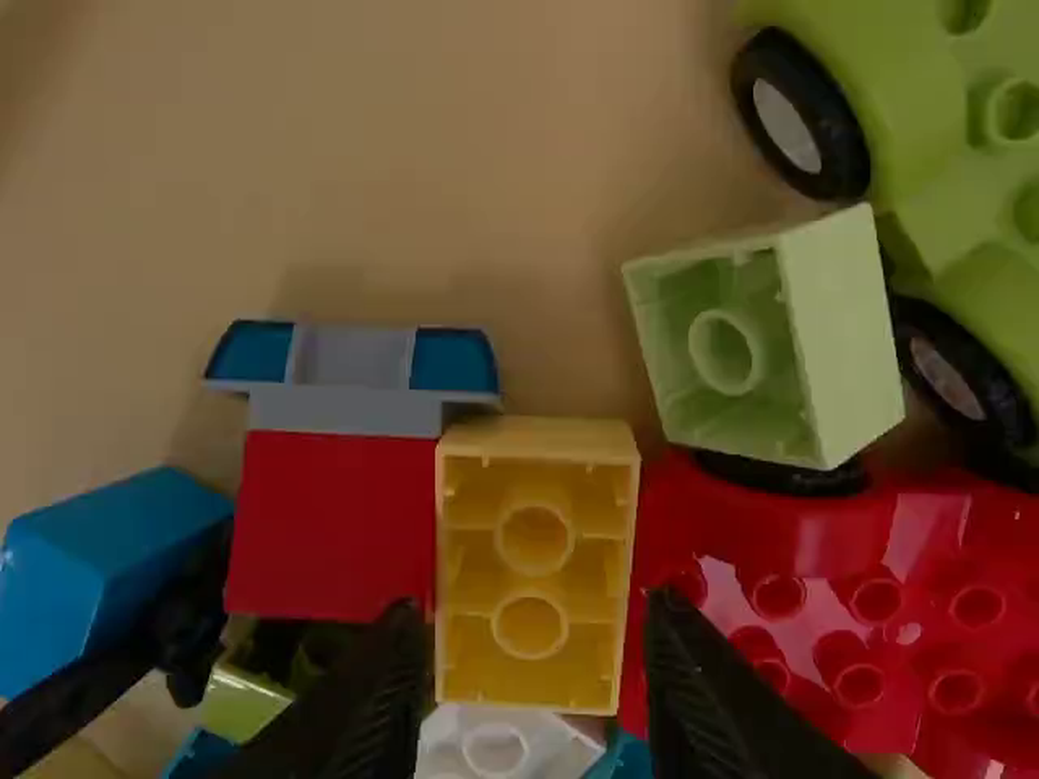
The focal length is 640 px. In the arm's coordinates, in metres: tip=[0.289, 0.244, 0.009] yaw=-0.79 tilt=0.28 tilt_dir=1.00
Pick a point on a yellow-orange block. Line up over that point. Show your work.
Yellow-orange block: pixel (536, 526)
Where the gripper would land: (539, 602)
Error right in the image: about -0.001 m
Error up in the image: about 0.011 m
Image right, in the arm's axes = (cos(yaw), sin(yaw)) = (cos(-0.79), sin(-0.79)) = (0.704, -0.710)
Image up, in the arm's axes = (-sin(yaw), cos(yaw)) = (0.710, 0.704)
Move = error right * image right + error up * image up = -0.001 * (0.704, -0.710) + 0.011 * (0.710, 0.704) = (0.007, 0.008) m
Target = tip + move = (0.289, 0.244) + (0.007, 0.008) = (0.296, 0.252) m
Length of the move = sqrt(0.007^2 + 0.008^2) = 0.011 m
Lined up to begin with (within 0.02 m)? 0.011 < 0.02, so yes
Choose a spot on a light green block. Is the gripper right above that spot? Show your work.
Light green block: pixel (771, 341)
Where the gripper would land: (539, 602)
Error right in the image: about 0.032 m
Error up in the image: about 0.043 m
Image right, in the arm's axes = (cos(yaw), sin(yaw)) = (cos(-0.79), sin(-0.79)) = (0.704, -0.710)
Image up, in the arm's axes = (-sin(yaw), cos(yaw)) = (0.710, 0.704)
Move = error right * image right + error up * image up = 0.032 * (0.704, -0.710) + 0.043 * (0.710, 0.704) = (0.053, 0.008) m
Target = tip + move = (0.289, 0.244) + (0.053, 0.008) = (0.342, 0.252) m
Length of the move = sqrt(0.053^2 + 0.008^2) = 0.054 m
Lined up (within 0.02 m)? 0.054 >= 0.02, so no
